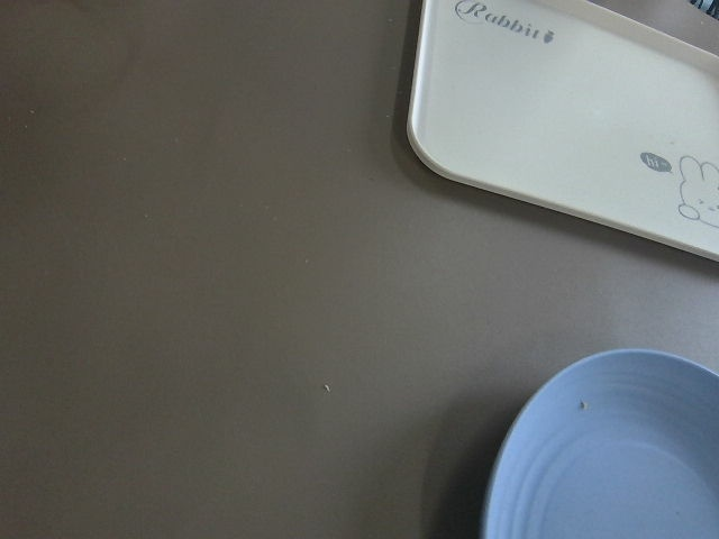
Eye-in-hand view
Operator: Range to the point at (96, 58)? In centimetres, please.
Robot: Approximately 29.8 cm
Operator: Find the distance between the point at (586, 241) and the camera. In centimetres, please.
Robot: Approximately 34.8 cm
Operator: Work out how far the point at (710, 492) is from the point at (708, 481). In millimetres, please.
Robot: Approximately 6 mm
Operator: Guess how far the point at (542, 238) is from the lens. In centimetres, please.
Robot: Approximately 33.8 cm
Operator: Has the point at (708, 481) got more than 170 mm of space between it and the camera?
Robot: Yep
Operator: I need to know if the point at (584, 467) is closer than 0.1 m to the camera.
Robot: Nope
